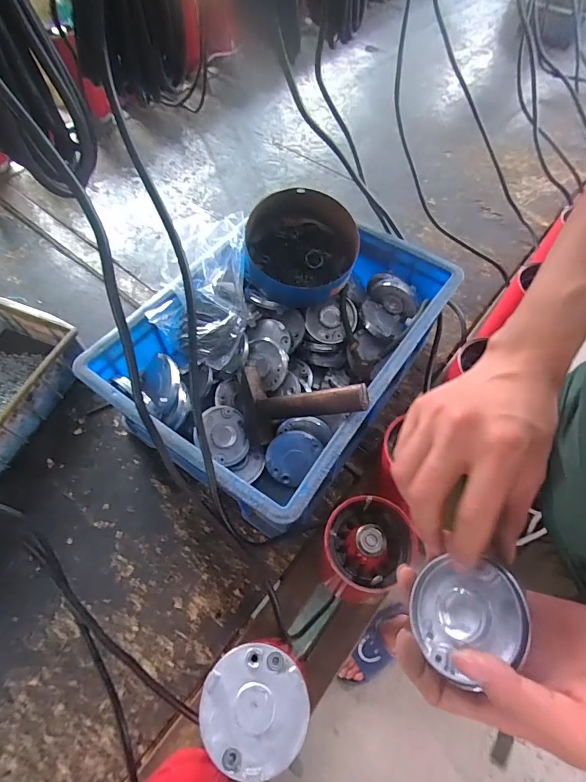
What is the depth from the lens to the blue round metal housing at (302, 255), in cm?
52.4
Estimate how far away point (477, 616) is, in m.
0.244
